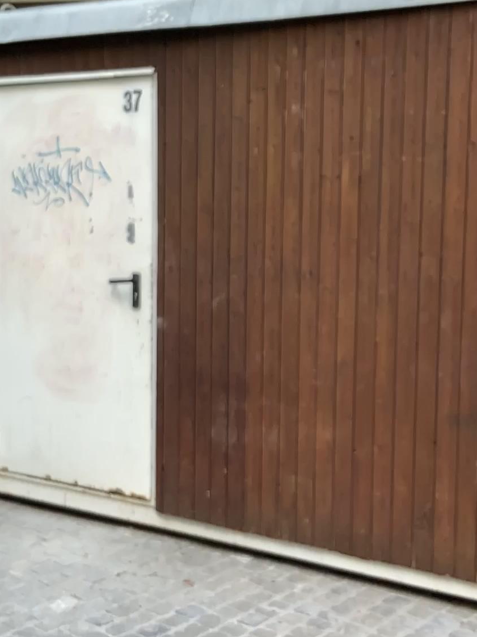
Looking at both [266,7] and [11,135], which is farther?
[11,135]

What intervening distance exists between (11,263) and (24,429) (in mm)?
858

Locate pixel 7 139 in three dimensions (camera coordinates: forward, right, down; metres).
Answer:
(4.68, -1.18, -0.91)

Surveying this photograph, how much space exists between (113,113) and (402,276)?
5.30 ft

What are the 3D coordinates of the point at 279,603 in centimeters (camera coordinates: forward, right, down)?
(359, 16, 112)

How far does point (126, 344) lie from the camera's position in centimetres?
435

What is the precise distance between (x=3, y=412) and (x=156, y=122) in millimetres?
1774

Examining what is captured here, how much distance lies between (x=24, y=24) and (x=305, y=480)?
253 centimetres

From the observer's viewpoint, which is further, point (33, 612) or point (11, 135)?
point (11, 135)

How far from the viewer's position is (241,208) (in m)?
3.95

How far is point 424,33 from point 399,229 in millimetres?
753

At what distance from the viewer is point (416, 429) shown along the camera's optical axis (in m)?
3.61

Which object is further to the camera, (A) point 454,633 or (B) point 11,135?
(B) point 11,135

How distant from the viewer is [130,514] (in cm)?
444

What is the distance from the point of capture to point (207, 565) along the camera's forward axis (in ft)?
13.1

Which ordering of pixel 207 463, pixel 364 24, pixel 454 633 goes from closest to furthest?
pixel 454 633 → pixel 364 24 → pixel 207 463

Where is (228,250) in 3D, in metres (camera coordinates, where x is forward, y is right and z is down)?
(4.00, -0.04, -0.30)

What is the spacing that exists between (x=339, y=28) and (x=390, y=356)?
52.4 inches

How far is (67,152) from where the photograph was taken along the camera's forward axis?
175 inches

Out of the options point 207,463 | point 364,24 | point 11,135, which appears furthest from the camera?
point 11,135

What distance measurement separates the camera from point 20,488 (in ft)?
15.8

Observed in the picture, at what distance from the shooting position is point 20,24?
4425mm

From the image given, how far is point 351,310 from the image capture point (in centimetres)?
371
